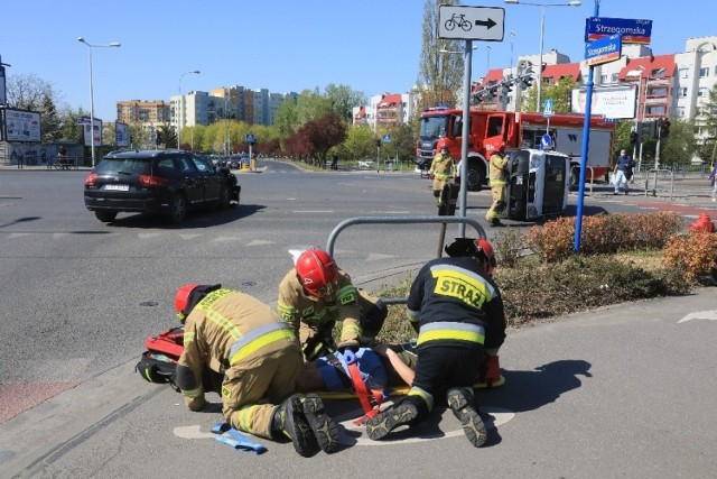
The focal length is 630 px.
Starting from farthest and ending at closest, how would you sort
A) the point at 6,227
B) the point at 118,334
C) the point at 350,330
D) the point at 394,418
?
the point at 6,227 > the point at 118,334 > the point at 350,330 > the point at 394,418

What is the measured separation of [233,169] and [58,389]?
48862mm

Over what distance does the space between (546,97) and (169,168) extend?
5012 cm

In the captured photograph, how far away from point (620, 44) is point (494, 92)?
3638 centimetres

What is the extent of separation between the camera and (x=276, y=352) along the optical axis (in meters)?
3.89

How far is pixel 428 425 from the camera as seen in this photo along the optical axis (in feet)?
13.4

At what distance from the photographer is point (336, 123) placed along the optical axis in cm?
6706

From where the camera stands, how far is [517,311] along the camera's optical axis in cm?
635

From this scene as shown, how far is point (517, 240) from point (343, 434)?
521 centimetres

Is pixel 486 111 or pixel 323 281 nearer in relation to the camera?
pixel 323 281

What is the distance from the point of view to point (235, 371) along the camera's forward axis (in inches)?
153

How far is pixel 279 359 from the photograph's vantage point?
391 cm

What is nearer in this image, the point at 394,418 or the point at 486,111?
the point at 394,418

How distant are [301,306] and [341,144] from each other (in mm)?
68681

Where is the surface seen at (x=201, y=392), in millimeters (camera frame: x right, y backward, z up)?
(-1052, -4215, -1018)

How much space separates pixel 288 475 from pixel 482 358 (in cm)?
154

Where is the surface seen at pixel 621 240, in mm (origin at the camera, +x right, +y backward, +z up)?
(3901, -9367, -17)

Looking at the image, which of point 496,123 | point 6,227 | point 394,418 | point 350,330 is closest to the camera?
point 394,418

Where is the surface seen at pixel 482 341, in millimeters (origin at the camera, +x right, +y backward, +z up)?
(803, -4090, -661)

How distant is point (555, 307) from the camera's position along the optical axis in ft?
21.5

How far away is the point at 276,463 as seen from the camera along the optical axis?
361 centimetres

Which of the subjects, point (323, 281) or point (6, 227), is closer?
point (323, 281)

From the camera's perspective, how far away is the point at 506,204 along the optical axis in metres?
14.8
